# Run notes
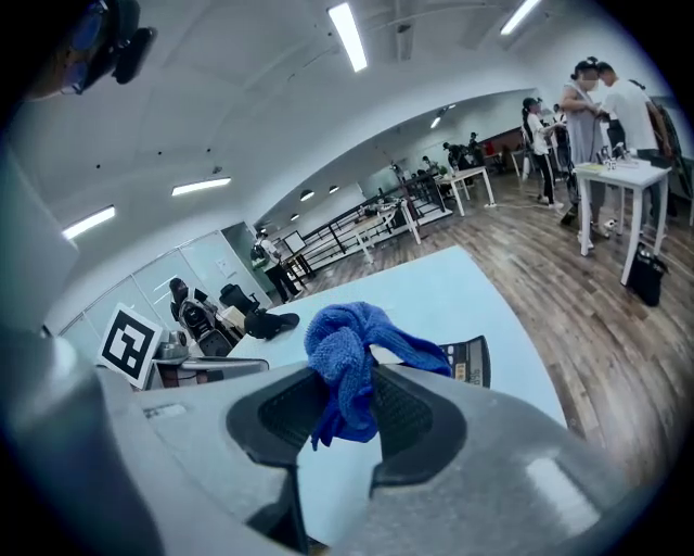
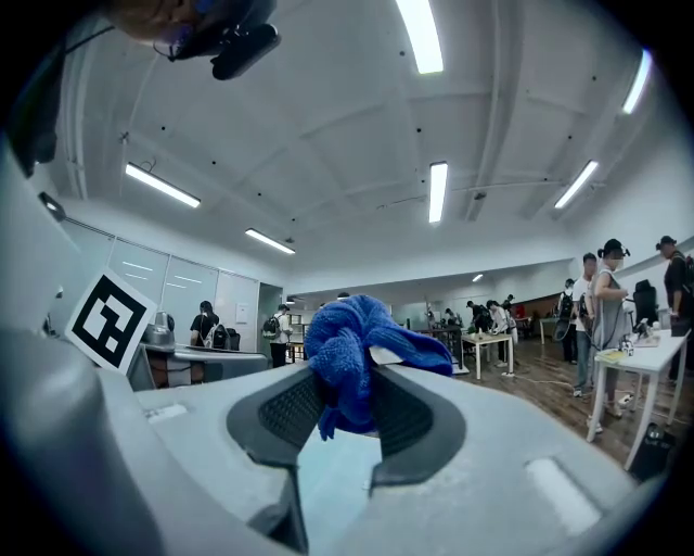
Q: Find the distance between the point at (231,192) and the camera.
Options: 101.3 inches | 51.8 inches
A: 101.3 inches
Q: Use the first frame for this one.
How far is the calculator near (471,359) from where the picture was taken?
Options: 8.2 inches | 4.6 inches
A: 8.2 inches
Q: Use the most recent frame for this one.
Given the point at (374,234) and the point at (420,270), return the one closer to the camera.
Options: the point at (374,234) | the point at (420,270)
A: the point at (420,270)
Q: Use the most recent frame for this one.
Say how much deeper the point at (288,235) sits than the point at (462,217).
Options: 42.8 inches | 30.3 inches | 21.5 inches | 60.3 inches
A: 30.3 inches
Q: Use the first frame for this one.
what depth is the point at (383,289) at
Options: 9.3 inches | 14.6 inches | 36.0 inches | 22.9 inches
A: 22.9 inches
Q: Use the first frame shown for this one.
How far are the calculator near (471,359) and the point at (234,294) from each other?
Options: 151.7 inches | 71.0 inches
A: 151.7 inches
